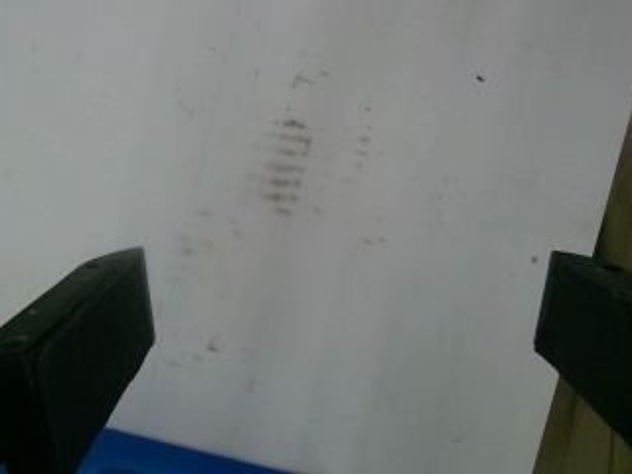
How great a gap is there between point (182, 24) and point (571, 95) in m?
0.294

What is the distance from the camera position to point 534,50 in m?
0.319

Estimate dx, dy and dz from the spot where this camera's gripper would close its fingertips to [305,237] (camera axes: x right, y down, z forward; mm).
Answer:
(-14, -7, 208)

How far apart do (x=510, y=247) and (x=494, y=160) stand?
0.065m

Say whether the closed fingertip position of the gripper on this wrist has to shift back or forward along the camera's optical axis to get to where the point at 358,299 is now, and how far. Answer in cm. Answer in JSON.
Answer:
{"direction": "forward", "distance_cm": 20.9}

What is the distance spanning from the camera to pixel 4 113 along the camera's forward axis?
0.324 metres

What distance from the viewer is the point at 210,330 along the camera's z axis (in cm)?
32.4

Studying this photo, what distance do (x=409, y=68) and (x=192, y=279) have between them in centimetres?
22.7

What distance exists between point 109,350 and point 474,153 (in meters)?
0.300

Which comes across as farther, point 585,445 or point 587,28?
point 585,445

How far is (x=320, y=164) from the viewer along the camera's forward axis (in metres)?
0.321

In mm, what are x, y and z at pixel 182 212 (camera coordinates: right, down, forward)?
(-102, -19, 323)

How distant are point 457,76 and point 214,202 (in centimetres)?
20.3

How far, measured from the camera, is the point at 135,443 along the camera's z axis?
31.7 centimetres

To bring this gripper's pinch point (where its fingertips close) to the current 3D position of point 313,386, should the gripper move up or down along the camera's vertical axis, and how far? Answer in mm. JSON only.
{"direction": "down", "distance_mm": 105}

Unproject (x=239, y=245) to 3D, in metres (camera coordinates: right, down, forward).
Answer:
(-0.058, 0.007, 0.323)

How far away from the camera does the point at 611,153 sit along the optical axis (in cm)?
32.0

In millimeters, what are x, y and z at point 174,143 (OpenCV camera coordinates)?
(-108, -71, 322)

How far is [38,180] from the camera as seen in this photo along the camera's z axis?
324 millimetres

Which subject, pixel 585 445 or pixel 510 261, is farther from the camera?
pixel 585 445

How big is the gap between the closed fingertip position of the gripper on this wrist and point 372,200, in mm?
213

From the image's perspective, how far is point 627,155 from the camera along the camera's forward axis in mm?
413

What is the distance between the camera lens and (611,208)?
0.423m

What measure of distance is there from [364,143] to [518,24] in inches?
5.59

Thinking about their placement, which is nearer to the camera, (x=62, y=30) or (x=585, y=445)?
(x=62, y=30)
